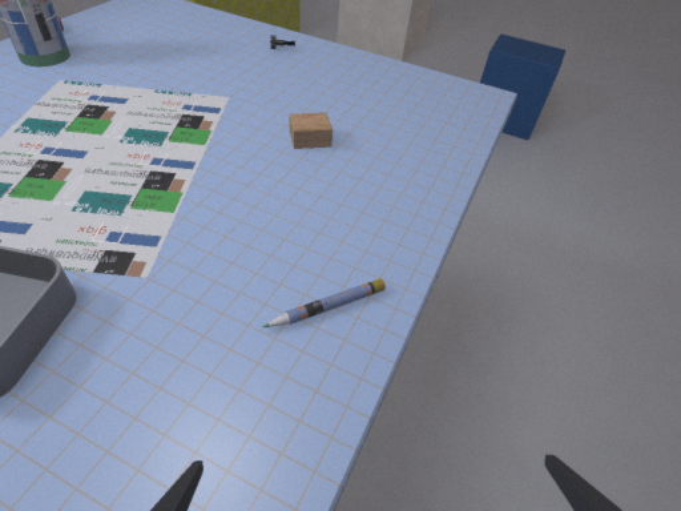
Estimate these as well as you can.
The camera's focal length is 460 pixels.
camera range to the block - 49.3 cm
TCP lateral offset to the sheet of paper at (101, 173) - Left by 24.3 cm
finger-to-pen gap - 21.5 cm
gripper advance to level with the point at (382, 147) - 40.8 cm
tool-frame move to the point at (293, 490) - Left by 3.7 cm, then down by 9.4 cm, then forward by 11.7 cm
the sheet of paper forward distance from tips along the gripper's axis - 33.2 cm
